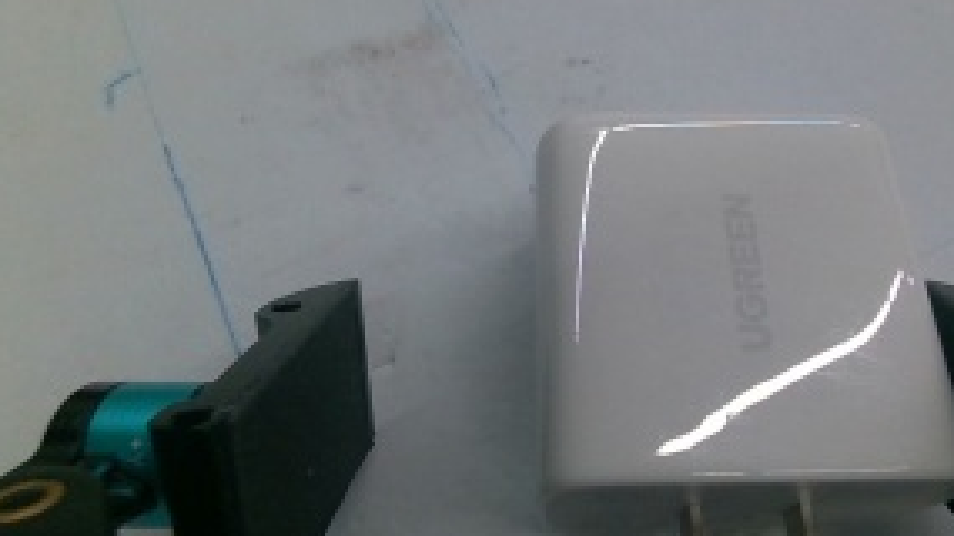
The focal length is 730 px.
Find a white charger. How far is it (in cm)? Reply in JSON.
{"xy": [748, 393], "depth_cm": 7.9}
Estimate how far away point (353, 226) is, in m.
0.119
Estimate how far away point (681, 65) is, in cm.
13.7
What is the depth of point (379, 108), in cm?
13.0
